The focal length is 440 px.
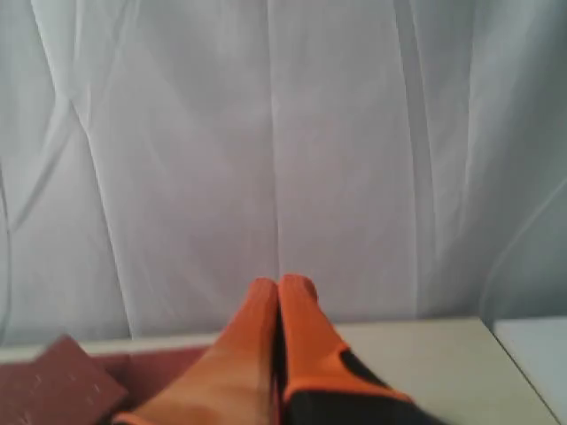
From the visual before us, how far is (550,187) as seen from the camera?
65.7cm

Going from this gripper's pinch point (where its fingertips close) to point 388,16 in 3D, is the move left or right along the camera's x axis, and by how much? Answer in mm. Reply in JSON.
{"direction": "right", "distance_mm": 133}

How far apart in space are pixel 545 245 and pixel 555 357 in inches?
6.77

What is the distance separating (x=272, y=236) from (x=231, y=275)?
0.094m

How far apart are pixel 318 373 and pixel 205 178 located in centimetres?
56.3

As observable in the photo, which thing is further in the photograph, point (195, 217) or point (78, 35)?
point (195, 217)

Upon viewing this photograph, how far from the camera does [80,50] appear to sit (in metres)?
0.548

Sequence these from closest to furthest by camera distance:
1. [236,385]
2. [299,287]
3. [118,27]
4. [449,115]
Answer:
[236,385] → [299,287] → [118,27] → [449,115]

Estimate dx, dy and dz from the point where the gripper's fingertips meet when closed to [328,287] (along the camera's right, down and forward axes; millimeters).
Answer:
(75, 121, 591)

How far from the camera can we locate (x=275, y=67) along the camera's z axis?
22.34 inches

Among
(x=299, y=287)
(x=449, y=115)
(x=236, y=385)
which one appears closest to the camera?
(x=236, y=385)

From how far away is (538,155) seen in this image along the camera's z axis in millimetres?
635

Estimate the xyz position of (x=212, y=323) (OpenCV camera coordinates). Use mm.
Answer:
(-117, 216, 727)

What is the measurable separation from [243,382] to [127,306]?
27.40 inches

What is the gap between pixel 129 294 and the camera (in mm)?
694

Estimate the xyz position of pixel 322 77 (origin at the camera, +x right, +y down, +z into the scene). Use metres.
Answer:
(0.053, -0.153, 0.576)

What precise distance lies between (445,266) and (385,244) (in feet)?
0.359

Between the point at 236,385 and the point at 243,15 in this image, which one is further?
the point at 243,15

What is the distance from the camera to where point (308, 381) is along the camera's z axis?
0.231ft

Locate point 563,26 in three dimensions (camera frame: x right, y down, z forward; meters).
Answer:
(0.360, -0.215, 0.564)

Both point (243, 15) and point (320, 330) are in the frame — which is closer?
point (320, 330)

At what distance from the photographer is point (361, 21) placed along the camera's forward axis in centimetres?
55.2

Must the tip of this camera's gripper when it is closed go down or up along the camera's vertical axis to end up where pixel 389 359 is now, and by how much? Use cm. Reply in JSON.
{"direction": "down", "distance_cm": 20.7}

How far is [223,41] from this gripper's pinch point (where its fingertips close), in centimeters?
49.1

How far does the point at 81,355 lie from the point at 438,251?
0.522m

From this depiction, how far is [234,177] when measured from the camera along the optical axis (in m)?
0.625

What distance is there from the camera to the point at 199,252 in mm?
671
